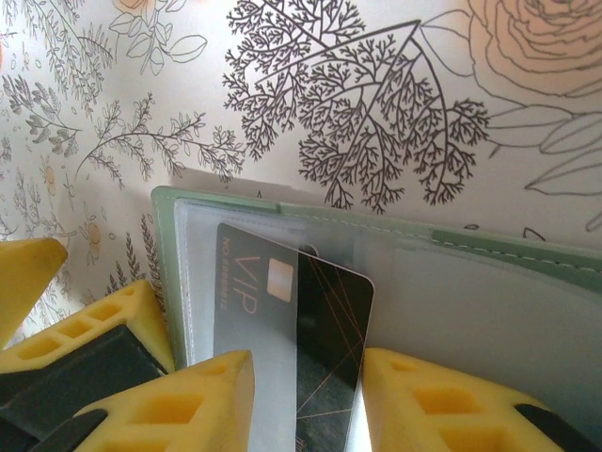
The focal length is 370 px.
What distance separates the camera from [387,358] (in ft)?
0.27

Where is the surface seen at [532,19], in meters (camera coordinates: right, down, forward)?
(0.043, -0.038, 0.067)

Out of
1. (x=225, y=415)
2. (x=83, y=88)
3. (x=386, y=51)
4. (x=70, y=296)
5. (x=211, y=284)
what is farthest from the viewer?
(x=70, y=296)

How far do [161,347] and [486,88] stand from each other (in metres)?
0.13

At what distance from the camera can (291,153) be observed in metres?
0.11

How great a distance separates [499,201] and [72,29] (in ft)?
0.66

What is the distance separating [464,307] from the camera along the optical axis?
83mm

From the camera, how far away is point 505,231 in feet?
0.25

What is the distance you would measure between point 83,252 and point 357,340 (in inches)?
6.91

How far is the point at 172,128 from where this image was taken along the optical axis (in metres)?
0.14

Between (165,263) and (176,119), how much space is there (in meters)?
0.06

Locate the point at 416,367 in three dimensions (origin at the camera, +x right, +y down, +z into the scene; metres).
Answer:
(0.024, 0.030, 0.078)

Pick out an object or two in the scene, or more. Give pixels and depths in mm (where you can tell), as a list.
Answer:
- open grey-green stitched card holder [490,250]: 78 mm
- glossy black plastic card [309,319]: 107 mm
- floral-printed table covering [309,114]: 100 mm
- clear film pocket [470,310]

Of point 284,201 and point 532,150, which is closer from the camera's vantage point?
point 532,150

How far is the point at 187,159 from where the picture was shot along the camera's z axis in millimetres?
135

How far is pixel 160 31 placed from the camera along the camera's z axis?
0.13 metres

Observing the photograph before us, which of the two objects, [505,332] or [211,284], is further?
[211,284]

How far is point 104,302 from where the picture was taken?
0.456 feet
